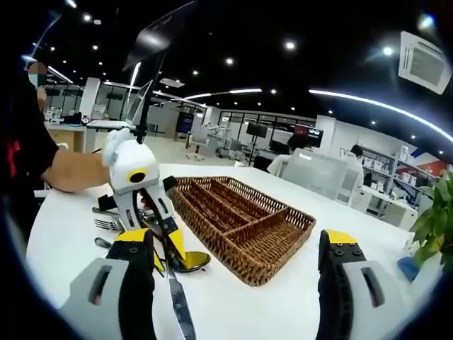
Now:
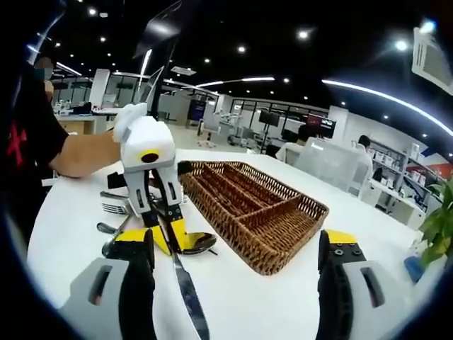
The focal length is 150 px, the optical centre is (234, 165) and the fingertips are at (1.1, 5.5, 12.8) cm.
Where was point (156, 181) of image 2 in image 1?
[145, 199]
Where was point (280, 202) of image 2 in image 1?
[267, 216]
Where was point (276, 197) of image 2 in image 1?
[263, 211]
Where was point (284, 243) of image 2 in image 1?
[272, 255]
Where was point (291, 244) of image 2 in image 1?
[279, 255]
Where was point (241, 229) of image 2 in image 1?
[229, 244]
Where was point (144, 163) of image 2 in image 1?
[132, 183]
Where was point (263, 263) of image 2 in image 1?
[251, 275]
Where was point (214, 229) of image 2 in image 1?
[203, 243]
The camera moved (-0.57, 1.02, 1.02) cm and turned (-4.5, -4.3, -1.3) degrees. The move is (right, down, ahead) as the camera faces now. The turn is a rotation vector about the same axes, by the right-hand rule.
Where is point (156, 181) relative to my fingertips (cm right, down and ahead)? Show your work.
Match in image 1: (145, 199)
Lens distortion: too large to triangulate
Depth: about 20.7 cm
Right of the camera: about -12.0 cm
Down from the camera: about 2.6 cm
Offset = (right, down, depth) - fingertips = (-12.0, 2.6, 20.7) - (1.1, 5.5, 12.8) = (-13.1, -2.9, 7.9) cm
Would the fingertips close on that exact spot? no
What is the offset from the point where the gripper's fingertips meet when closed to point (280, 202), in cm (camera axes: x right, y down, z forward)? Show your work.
Match in image 1: (267, 216)
Lens distortion: small
Without the rotation = (267, 216) rotated by (4.5, 4.3, 1.3) degrees = (277, 205)
Shift in x = 277 - 280 = -3 px, too small to triangulate
Depth: about 31.0 cm
Right of the camera: about 10.1 cm
Down from the camera: about 8.3 cm
Offset = (right, down, depth) - fingertips = (10.1, 8.3, 31.0) - (1.1, 5.5, 12.8) = (9.0, 2.8, 18.2) cm
Would the fingertips close on that exact spot? no
